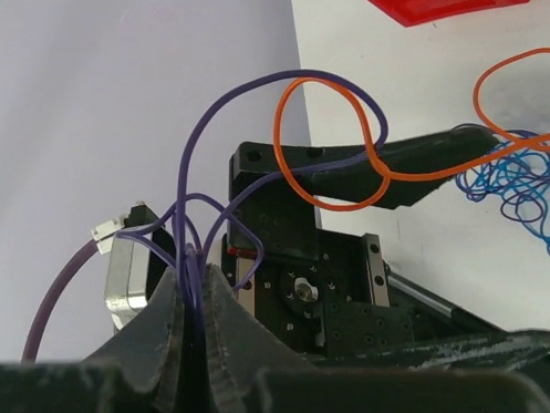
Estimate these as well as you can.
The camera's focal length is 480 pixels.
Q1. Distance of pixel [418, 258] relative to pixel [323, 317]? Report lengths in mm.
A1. Straight line: 344 mm.

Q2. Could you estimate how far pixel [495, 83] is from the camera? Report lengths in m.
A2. About 0.403 m from the camera.

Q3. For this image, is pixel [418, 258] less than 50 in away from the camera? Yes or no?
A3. yes

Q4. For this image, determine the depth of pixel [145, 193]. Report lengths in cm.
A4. Roughly 72.5 cm from the viewpoint.

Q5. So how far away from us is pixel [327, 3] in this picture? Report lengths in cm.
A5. It's about 60.4 cm away.

